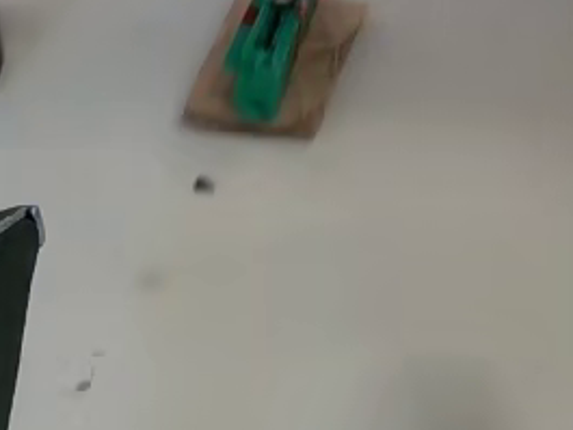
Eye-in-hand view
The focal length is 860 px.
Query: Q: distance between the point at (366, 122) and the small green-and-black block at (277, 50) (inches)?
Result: The distance of the point at (366, 122) from the small green-and-black block at (277, 50) is about 1.0 inches.
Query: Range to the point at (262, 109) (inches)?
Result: The camera is separated from the point at (262, 109) by 6.9 inches.
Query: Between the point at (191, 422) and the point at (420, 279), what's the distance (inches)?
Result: The actual distance between the point at (191, 422) and the point at (420, 279) is close to 1.9 inches.
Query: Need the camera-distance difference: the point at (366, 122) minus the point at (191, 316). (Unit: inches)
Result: The difference in camera distance, the point at (366, 122) minus the point at (191, 316), is 1.5 inches.
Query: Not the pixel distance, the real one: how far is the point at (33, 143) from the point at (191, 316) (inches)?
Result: A string stretched from the point at (33, 143) to the point at (191, 316) would measure 2.2 inches.
